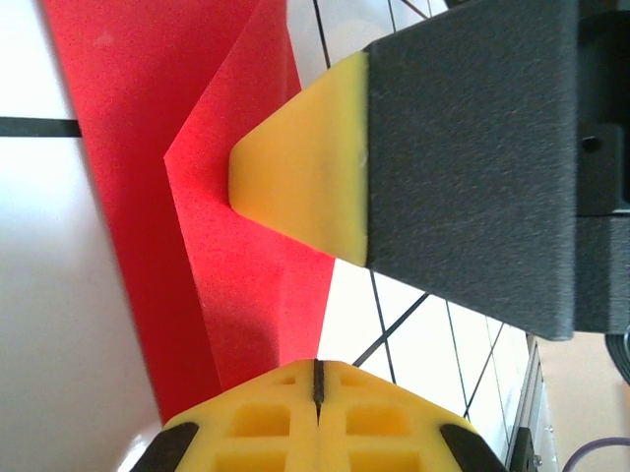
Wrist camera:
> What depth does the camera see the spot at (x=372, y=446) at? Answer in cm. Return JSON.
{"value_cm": 6}
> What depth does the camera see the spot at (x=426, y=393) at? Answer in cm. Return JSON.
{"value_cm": 23}
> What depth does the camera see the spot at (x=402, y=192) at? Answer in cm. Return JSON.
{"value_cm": 6}
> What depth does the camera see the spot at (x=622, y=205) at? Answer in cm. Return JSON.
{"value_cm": 7}
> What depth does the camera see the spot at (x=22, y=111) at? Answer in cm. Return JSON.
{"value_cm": 8}
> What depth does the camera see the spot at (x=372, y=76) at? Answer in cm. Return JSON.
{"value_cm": 6}
